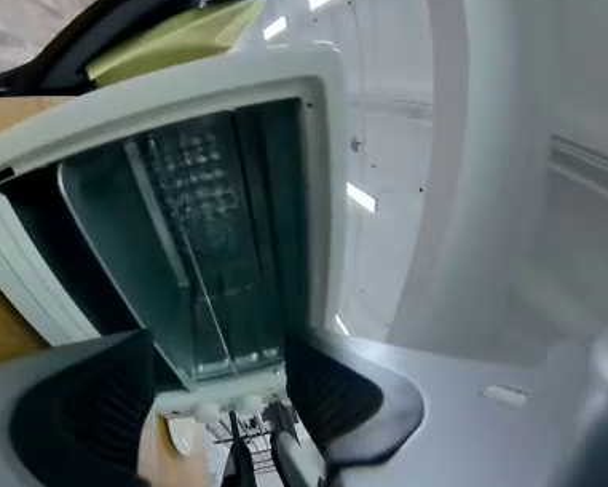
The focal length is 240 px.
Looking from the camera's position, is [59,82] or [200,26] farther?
[200,26]

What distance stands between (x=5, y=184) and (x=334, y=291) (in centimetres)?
28.5

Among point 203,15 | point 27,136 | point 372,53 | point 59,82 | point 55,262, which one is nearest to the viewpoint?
point 27,136

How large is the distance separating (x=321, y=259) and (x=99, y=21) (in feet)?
1.367

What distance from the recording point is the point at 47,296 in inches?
4.62

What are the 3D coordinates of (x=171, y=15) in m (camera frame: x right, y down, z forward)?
(-0.208, -0.418, 0.279)

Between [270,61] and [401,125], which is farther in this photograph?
[401,125]

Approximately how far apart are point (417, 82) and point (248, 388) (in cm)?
325.5

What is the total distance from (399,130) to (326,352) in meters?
3.454

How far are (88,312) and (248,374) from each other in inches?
8.50

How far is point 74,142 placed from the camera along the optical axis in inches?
3.41

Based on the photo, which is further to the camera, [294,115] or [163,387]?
[163,387]

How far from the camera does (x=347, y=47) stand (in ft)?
9.739

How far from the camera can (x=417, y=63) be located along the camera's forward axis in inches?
91.60

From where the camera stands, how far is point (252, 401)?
30.1 centimetres

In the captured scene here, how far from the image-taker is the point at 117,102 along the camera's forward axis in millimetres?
85

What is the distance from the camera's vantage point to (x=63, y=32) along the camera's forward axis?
14.4cm

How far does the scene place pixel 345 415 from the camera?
0.088 metres

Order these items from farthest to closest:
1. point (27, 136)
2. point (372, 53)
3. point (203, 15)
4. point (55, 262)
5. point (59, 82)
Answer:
point (372, 53) > point (203, 15) > point (59, 82) > point (55, 262) > point (27, 136)

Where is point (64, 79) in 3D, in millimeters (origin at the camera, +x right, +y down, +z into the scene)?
(-385, -283, 217)

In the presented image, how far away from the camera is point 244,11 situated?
0.355 metres

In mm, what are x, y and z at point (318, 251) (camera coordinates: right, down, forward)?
(12, 7, 201)

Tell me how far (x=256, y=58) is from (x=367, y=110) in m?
3.758
